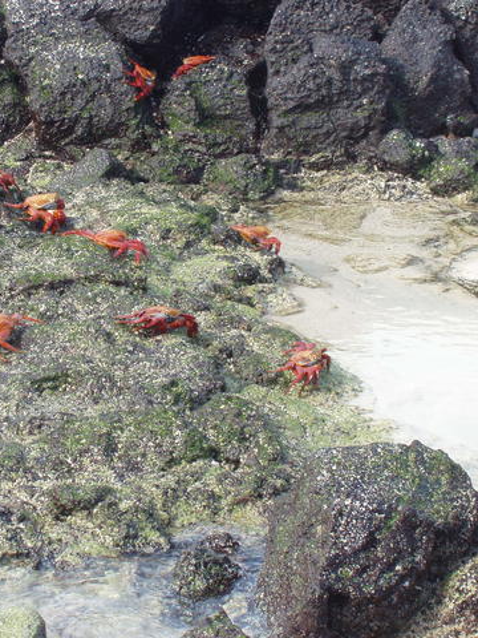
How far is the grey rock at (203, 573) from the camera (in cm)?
442.6
